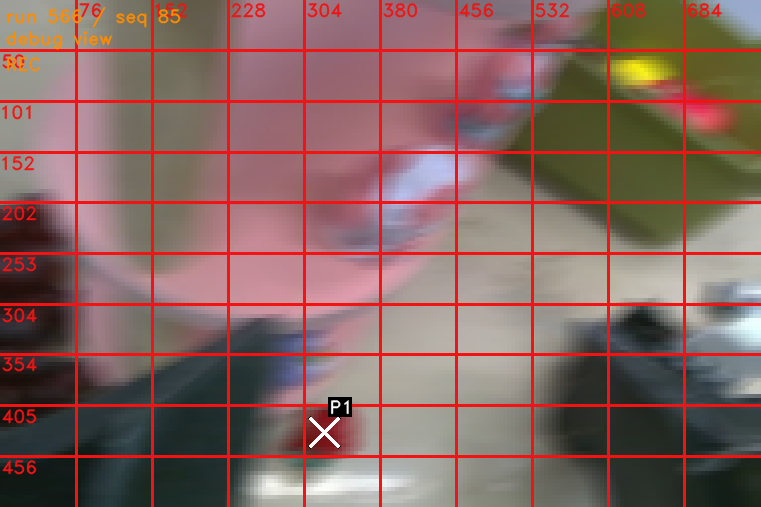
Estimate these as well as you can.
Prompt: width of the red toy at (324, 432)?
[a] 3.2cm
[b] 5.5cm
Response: a

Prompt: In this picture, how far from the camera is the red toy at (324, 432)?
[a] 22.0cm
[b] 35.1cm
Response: b

